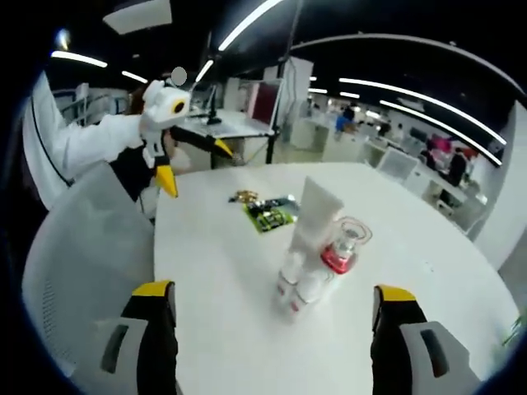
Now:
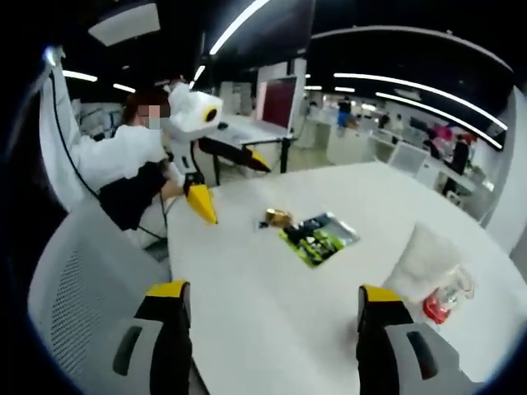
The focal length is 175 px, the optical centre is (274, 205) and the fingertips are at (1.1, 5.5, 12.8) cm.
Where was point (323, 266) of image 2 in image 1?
[270, 233]
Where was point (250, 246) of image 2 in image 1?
[218, 218]
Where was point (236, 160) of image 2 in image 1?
[203, 147]
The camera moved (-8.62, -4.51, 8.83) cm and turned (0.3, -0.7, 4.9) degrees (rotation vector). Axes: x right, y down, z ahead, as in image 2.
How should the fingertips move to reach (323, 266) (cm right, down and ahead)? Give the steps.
Match in image 1: (270, 233)
Lens distortion: too large to triangulate
Estimated depth: about 29.6 cm
Right of the camera: about 9.0 cm
Down from the camera: about 11.2 cm
From the fingertips = (right, down, depth) - fingertips = (9.0, 11.2, 29.6) - (1.1, 5.5, 12.8) = (7.9, 5.7, 16.8) cm
Would closing now pinch that exact spot? no
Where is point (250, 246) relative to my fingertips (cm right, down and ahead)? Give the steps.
Match in image 1: (218, 218)
Lens distortion: too large to triangulate
Estimated depth: about 33.1 cm
Right of the camera: about -4.6 cm
Down from the camera: about 8.0 cm
From the fingertips = (right, down, depth) - fingertips = (-4.6, 8.0, 33.1) - (1.1, 5.5, 12.8) = (-5.7, 2.5, 20.3) cm
Would closing now pinch that exact spot? no
